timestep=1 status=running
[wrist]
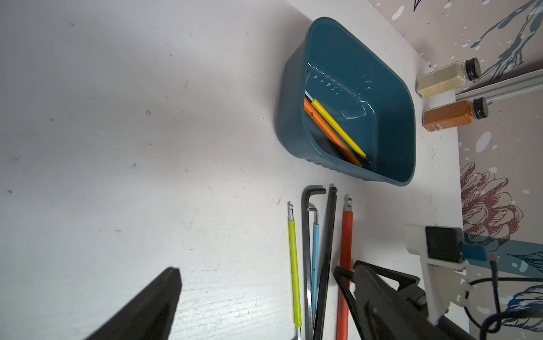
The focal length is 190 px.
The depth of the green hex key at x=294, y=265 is 24.6 centimeters.
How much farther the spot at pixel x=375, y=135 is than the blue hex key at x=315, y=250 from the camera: 8.8 centimeters.
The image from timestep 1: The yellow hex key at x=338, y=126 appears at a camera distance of 28.9 centimeters.
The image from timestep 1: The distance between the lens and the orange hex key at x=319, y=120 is 27.4 centimeters.
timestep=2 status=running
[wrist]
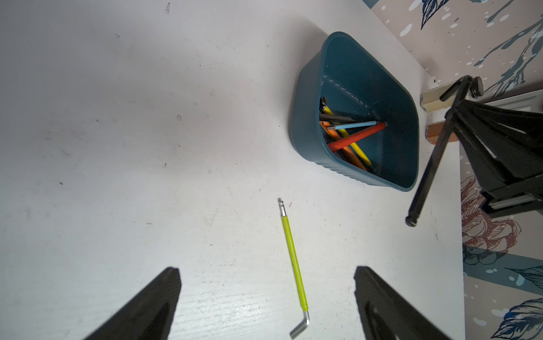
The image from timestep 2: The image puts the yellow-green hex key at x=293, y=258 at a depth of 25.4 centimeters.
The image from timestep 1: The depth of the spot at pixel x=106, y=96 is 16.5 centimeters.
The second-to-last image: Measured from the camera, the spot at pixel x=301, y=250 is 25.8 centimeters away.
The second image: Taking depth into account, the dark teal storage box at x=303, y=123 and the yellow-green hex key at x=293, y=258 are 16.5 centimeters apart.
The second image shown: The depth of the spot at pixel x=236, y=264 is 21.7 centimeters.
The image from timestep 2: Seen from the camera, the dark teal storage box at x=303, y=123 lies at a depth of 23.4 centimeters.
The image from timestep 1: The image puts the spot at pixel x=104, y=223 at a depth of 15.7 centimeters.
